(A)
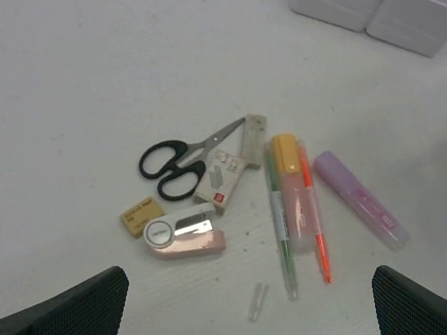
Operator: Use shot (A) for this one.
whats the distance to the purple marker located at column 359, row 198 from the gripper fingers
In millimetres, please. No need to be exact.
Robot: 271
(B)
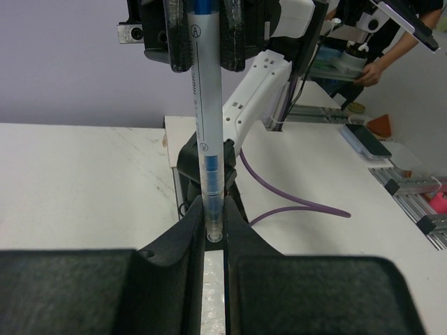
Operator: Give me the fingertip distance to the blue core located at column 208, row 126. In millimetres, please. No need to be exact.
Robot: 66
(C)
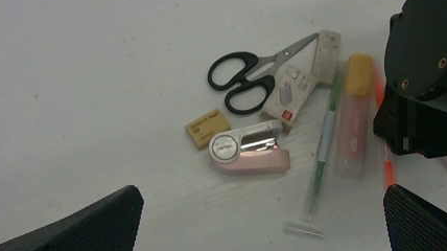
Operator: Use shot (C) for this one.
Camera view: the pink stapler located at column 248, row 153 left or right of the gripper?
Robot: left
